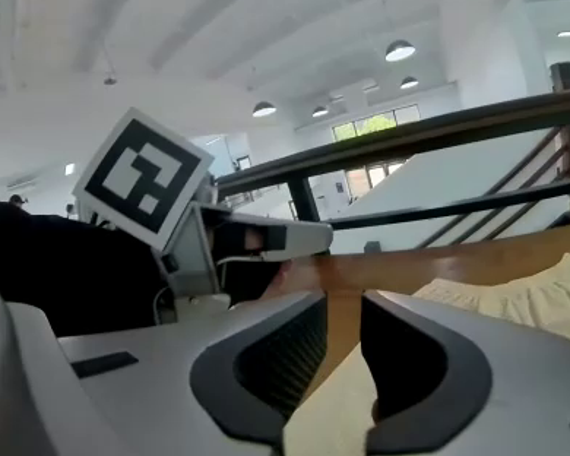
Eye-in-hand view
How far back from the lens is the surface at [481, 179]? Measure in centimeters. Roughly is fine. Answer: 130 cm
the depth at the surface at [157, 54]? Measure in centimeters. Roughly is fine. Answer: 308 cm
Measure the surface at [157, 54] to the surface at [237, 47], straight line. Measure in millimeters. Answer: 1473 mm
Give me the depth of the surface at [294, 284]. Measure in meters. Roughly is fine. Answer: 0.53 m
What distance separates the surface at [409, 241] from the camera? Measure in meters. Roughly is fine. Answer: 1.93 m
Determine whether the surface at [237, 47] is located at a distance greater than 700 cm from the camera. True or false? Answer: false
